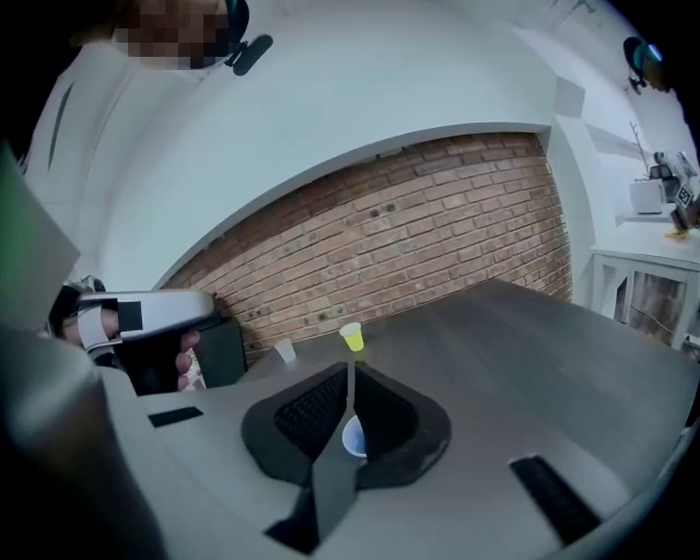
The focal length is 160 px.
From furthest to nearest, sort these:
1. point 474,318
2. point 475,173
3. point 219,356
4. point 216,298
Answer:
point 216,298 → point 219,356 → point 475,173 → point 474,318

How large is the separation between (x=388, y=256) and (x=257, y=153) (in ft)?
2.24

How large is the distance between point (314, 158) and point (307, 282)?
1.628ft

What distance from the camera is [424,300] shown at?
0.66 m

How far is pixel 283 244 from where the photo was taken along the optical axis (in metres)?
0.70

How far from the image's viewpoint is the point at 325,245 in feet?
2.22

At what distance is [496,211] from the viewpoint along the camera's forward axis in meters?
0.55

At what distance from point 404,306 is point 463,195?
0.54 meters

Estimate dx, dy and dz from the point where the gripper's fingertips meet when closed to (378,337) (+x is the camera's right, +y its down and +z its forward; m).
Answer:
(0.104, 0.142, 0.447)

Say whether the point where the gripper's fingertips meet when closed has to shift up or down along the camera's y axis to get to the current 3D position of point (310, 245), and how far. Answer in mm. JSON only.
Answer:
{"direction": "up", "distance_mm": 207}

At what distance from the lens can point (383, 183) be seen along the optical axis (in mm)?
601

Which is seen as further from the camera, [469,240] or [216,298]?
[216,298]

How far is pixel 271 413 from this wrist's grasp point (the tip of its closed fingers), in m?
0.06

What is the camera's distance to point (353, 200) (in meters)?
0.63

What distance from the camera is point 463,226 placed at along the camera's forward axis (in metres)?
0.59

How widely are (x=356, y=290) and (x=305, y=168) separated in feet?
1.66

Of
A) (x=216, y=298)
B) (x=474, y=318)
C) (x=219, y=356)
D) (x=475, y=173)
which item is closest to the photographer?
(x=474, y=318)

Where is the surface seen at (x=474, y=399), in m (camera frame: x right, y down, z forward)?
(0.214, 0.207, 0.211)

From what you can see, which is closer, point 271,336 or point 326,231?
point 326,231

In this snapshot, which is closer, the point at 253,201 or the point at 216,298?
the point at 253,201

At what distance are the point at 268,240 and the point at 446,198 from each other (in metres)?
0.80

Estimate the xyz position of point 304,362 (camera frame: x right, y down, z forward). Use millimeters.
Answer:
(-170, 296, 556)

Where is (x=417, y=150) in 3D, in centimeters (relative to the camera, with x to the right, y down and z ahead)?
(27.4, -54.5, 55.4)

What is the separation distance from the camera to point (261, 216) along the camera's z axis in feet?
2.25

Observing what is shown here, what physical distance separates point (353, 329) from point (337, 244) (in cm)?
34.9

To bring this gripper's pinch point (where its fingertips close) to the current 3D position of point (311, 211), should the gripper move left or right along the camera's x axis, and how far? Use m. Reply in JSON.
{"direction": "left", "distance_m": 0.162}

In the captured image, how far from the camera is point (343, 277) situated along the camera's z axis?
2.269 ft
